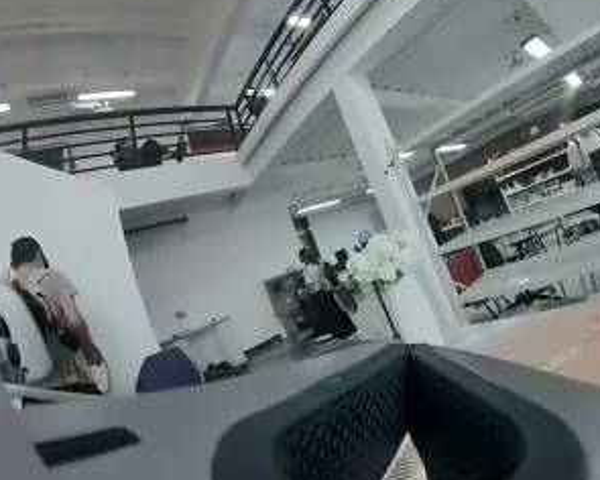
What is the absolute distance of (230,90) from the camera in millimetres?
7408

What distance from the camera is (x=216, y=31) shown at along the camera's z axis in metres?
5.106

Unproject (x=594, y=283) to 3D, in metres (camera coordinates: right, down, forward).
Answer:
(2.436, 0.490, 1.832)

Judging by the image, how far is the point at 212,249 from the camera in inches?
212.46

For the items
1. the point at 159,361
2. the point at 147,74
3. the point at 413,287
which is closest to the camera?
the point at 413,287

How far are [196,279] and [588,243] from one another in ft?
17.206

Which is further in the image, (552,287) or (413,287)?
(552,287)

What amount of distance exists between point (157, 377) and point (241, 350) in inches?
125.23

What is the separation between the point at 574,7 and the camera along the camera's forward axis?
1.831 meters

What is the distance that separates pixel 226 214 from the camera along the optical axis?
5.571m

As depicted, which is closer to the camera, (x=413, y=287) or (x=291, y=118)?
(x=413, y=287)

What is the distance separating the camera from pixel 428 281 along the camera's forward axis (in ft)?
7.538

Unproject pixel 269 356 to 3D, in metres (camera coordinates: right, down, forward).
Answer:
(-0.552, 1.897, 5.180)

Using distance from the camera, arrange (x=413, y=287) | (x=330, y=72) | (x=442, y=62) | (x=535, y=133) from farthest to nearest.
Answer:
(x=535, y=133) → (x=442, y=62) → (x=330, y=72) → (x=413, y=287)

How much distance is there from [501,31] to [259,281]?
5.183 metres

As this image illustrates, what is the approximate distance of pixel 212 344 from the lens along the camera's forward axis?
512.5cm

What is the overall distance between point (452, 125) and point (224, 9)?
4.801 meters

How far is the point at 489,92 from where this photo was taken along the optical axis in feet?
4.974

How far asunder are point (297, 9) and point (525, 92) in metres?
2.945

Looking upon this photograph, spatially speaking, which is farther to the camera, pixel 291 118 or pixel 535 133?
pixel 535 133

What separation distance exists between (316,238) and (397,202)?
3.509 meters

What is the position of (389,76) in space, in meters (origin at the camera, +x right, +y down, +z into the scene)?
(0.930, -1.883, 3.114)

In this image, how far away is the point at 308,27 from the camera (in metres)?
3.106
